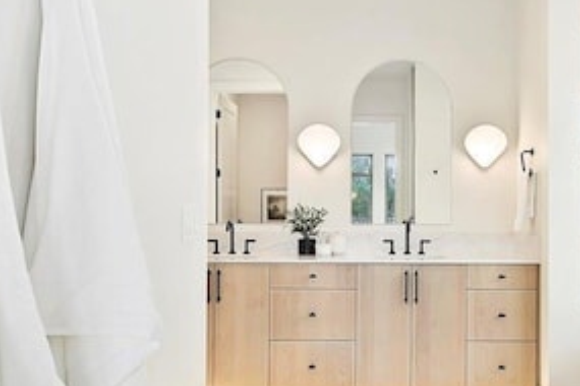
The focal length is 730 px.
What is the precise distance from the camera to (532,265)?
4.28 meters

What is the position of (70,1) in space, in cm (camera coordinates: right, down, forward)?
(-38, -33, 134)

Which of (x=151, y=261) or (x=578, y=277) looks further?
(x=578, y=277)

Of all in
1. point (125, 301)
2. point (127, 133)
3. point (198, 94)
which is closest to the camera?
point (125, 301)

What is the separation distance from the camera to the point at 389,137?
4.91 m

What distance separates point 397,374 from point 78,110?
11.4 ft

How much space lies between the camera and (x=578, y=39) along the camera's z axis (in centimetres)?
401

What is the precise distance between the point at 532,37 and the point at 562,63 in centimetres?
48

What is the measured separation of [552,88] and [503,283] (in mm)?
1189

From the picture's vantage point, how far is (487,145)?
4750mm

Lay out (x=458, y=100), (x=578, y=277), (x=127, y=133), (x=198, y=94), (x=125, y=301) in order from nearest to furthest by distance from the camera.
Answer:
(x=125, y=301) → (x=127, y=133) → (x=198, y=94) → (x=578, y=277) → (x=458, y=100)

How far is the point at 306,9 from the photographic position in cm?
498

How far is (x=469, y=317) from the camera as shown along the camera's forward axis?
14.1 feet

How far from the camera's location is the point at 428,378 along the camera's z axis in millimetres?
4311

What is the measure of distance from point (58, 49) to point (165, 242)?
80cm

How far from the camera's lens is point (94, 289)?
119 centimetres

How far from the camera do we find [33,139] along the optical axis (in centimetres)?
133

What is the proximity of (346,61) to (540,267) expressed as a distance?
1.87 m

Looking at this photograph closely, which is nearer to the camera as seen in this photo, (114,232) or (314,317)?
(114,232)

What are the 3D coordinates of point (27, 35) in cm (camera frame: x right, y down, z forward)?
(-44, -27, 132)

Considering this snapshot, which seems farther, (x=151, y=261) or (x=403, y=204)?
(x=403, y=204)

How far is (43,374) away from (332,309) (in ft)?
11.5

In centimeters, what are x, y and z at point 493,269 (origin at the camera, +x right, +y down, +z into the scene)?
(123, 46, 430)
